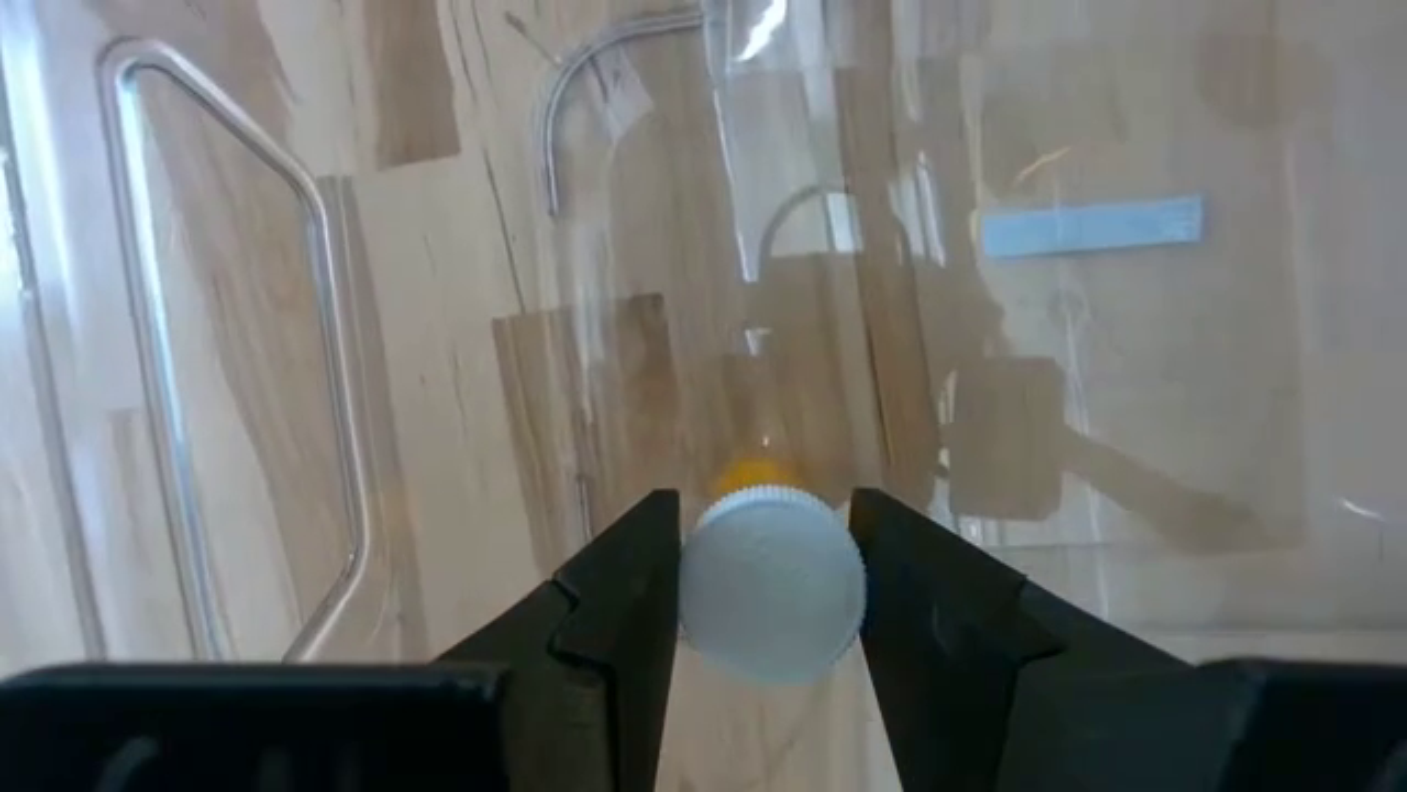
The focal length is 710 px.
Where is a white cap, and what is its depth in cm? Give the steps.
Pixel: (772, 577)
Opposite edges: (730, 670), (817, 497)
Size in the image = √((817 − 730)² + (670 − 497)²) = 194 px
Actual size ≈ 2.5 cm
Depth = focal length × actual size / size in the image = 710 × 2.5 / 194 = 9.1 cm
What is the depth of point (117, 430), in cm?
18.3
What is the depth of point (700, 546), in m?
0.092
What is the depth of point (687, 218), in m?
0.159
